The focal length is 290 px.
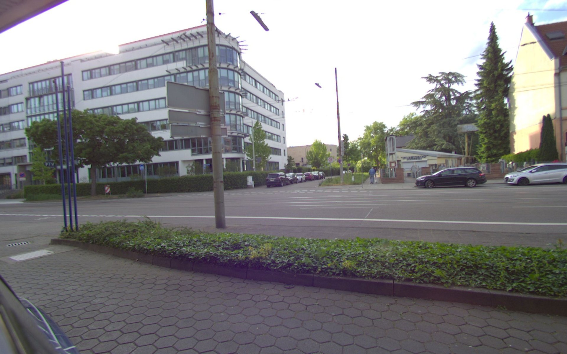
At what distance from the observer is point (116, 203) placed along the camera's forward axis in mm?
25045

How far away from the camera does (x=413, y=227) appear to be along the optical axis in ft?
28.3

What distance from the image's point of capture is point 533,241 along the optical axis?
6026 millimetres

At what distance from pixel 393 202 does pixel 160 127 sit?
1512 inches

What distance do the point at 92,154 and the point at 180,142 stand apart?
12.2m

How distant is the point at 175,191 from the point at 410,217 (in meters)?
28.3

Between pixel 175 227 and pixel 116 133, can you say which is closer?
pixel 175 227

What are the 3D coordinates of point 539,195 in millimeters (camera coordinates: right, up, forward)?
(12024, -883, 13631)

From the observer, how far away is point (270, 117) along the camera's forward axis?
64.7 m

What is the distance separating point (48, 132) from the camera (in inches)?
1138

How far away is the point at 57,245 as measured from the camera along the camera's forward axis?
7.55 metres

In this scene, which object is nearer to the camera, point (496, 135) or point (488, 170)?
point (488, 170)

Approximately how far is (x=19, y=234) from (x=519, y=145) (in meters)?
45.3

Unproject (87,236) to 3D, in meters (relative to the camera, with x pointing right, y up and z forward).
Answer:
(-4.61, -1.41, 7.08)

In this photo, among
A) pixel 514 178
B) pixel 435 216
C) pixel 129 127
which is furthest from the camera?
pixel 129 127

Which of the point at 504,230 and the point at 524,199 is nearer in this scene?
the point at 504,230

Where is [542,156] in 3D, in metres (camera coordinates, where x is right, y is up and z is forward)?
(23.84, 1.72, 26.63)

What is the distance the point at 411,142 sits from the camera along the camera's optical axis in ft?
248

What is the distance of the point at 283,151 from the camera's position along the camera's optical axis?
240 ft

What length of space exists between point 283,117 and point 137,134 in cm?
4611

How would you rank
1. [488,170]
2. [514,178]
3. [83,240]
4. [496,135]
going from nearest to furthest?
1. [83,240]
2. [514,178]
3. [488,170]
4. [496,135]

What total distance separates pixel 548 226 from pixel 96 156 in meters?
35.1

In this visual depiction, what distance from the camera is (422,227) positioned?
8.50m
